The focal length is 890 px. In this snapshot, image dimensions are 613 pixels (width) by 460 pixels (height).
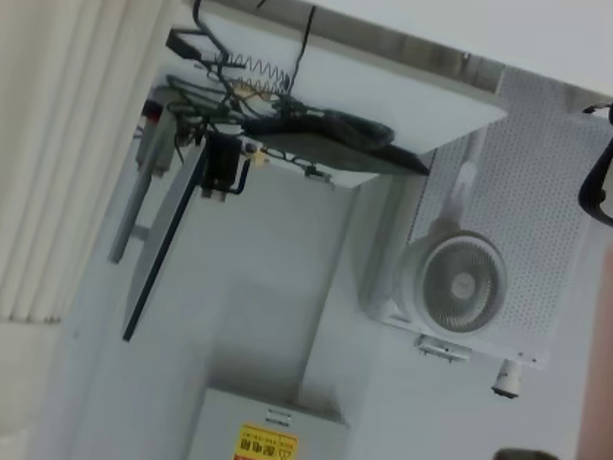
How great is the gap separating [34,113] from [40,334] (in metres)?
0.19

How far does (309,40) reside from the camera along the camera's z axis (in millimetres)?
1163

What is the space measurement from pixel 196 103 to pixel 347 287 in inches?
54.65

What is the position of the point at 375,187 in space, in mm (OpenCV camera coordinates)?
(233, -144, 3060)

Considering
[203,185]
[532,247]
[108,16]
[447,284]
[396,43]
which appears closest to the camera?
[108,16]

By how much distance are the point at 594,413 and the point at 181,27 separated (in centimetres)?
118.4

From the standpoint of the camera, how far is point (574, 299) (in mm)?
3144

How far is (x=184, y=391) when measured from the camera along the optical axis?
2983 mm

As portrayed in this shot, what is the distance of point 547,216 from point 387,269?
0.52 metres

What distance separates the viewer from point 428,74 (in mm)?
1190

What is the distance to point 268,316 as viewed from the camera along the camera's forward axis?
3.02 metres

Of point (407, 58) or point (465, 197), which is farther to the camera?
point (465, 197)

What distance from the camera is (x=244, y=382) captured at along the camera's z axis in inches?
118.53

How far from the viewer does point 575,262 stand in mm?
2900

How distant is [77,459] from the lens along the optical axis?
2.94 metres

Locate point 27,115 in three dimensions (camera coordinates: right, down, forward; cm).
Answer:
(-22.7, -9.3, 72.0)

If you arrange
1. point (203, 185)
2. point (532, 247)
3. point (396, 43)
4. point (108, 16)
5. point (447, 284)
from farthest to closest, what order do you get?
point (532, 247) > point (447, 284) > point (203, 185) > point (396, 43) > point (108, 16)

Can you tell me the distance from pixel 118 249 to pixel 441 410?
158.6cm

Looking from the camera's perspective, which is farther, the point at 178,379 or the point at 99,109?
the point at 178,379

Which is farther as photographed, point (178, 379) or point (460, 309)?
point (178, 379)

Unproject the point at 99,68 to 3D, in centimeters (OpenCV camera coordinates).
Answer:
(-17.7, -13.9, 76.4)

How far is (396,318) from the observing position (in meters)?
2.91

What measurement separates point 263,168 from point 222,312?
506mm
